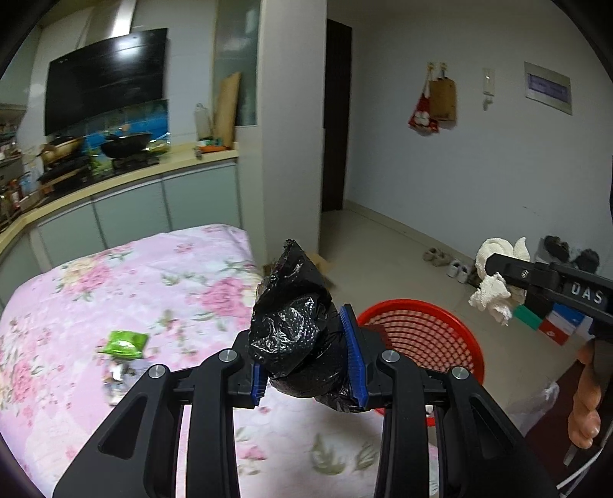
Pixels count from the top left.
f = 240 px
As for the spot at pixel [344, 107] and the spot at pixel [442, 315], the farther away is the spot at pixel [344, 107].
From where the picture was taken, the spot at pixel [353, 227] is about 213 cm away.
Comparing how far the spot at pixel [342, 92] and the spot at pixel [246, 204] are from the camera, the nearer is the spot at pixel [246, 204].
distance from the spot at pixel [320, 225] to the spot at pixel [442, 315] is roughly 184 cm
